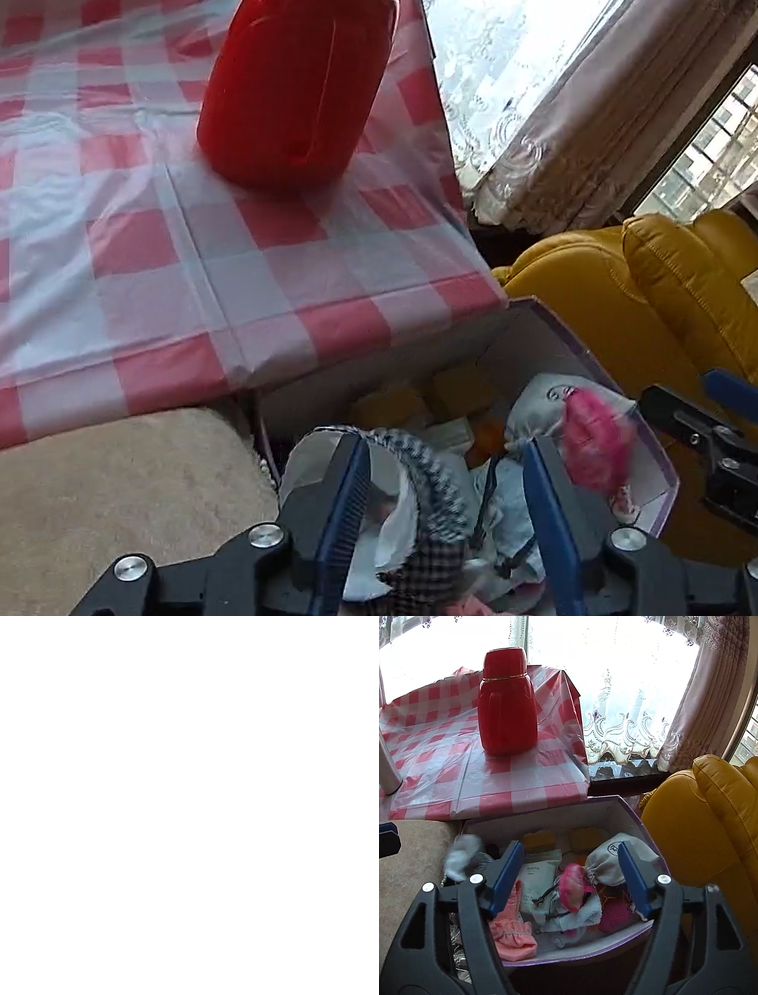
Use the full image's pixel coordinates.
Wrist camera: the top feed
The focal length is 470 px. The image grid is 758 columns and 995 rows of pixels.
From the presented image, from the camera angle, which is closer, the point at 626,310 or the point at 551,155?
the point at 626,310

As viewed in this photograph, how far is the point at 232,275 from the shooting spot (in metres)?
0.283

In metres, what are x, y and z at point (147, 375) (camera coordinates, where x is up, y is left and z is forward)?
(-0.032, 0.118, 0.217)

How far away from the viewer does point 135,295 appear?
24.4cm

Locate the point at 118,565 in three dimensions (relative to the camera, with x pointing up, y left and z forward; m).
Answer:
(-0.045, 0.050, 0.067)

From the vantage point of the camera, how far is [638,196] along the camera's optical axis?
189.0 centimetres

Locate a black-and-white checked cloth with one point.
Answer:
[434,487]

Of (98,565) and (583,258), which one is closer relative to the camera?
(98,565)

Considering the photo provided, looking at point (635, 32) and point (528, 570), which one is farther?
point (635, 32)

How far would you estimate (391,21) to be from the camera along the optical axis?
11.55 inches

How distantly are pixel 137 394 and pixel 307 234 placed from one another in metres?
0.171

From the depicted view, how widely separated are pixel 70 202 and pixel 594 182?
1.411 meters

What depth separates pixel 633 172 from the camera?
125.2cm

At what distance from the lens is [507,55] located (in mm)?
1031

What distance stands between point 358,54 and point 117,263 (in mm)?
195

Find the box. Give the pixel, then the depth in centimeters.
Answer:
(422,365), 41.7 centimeters

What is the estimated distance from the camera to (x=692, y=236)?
583mm

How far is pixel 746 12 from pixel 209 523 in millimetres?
1515

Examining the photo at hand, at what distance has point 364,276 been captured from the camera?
32.6cm
